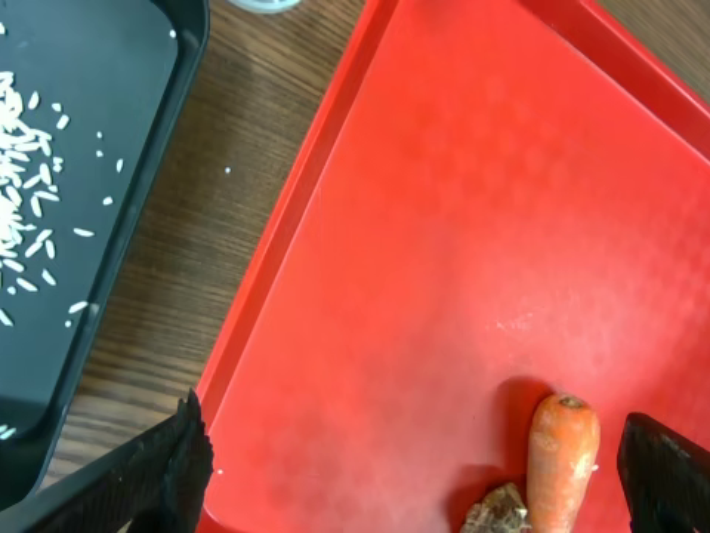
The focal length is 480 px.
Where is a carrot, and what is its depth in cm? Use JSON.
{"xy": [564, 434], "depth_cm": 24.1}
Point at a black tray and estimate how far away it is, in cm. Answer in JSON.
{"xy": [99, 59], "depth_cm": 16.2}
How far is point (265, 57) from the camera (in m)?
0.183
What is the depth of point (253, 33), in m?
0.180
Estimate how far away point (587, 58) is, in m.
0.238
